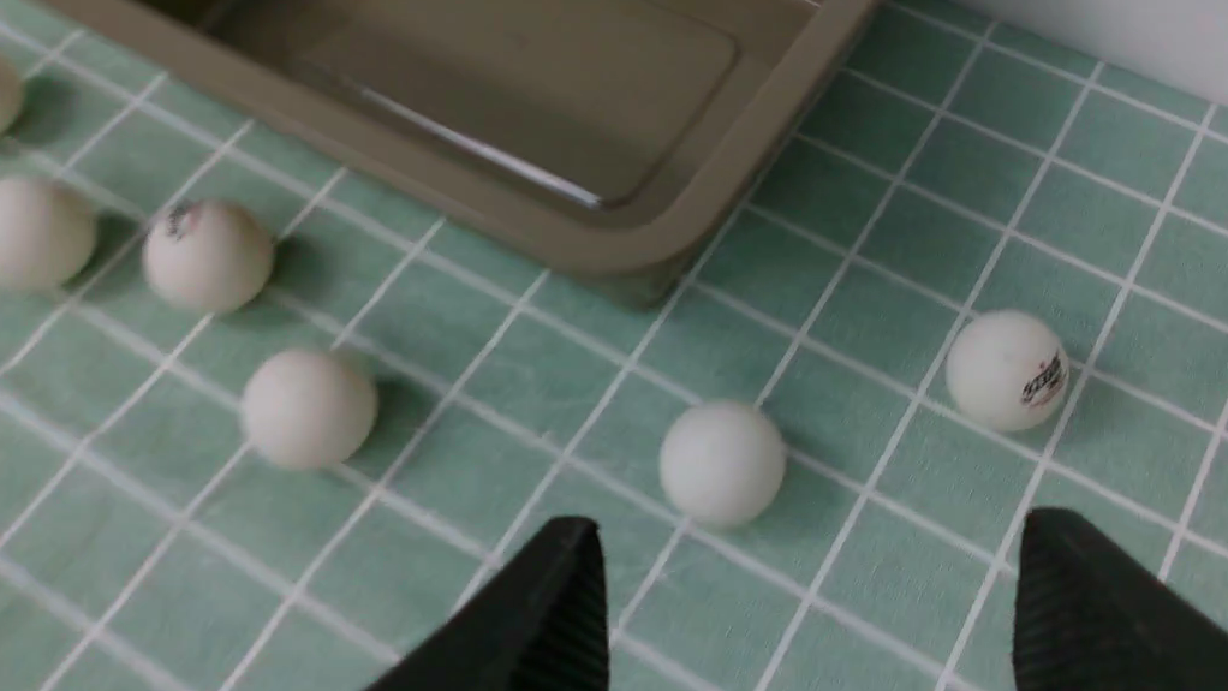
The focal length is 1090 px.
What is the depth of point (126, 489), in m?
0.361
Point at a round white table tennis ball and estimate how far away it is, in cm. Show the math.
Location: (723, 450)
Opposite edges: (660, 464), (785, 464)
Size in the image = 785 − 660 = 125 px
Physical size ≈ 3.9 cm
Distance from the camera = focal length × physical size ÷ size in the image = 1090 × 3.9 ÷ 125 = 34.0 cm
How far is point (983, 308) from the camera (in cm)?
40.2
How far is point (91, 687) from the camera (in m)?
0.330
